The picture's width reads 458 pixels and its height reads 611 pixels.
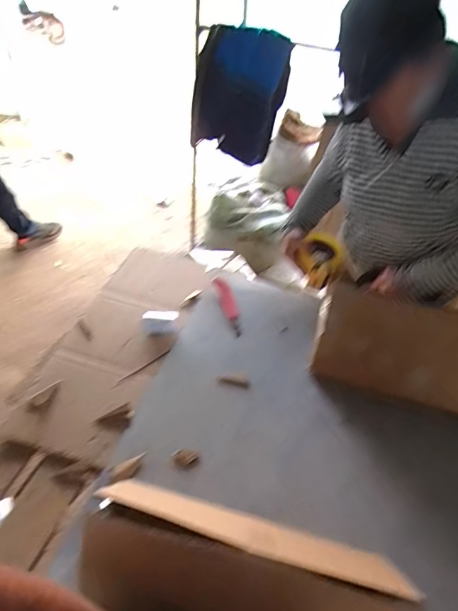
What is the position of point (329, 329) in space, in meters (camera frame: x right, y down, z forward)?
(0.227, 0.054, 0.913)

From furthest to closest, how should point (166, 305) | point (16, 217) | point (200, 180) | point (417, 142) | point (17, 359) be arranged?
point (200, 180), point (16, 217), point (17, 359), point (166, 305), point (417, 142)

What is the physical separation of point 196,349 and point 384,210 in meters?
0.55

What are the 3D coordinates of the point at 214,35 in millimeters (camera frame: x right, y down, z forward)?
(-50, -938, 1400)

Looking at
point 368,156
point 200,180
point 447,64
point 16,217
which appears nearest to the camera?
point 447,64

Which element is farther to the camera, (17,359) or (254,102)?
(17,359)

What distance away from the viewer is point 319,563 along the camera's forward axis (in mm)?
534

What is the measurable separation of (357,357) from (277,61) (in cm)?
111.3

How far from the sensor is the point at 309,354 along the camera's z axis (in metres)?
0.96

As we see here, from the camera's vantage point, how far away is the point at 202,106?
1500 millimetres

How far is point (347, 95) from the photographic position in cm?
75.1

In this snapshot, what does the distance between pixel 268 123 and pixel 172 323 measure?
102.2 cm

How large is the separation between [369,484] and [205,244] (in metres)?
1.71

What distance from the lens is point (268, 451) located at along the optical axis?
2.613ft

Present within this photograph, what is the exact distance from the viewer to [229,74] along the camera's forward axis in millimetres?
1417

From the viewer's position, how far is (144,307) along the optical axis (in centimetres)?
104.1

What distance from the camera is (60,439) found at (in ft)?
2.56

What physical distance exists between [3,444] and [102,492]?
0.32 metres

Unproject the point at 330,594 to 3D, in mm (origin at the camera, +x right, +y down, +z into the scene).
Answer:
(131, 372, 521)

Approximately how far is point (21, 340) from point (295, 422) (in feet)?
4.77

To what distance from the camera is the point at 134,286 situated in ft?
3.50

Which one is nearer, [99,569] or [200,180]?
[99,569]
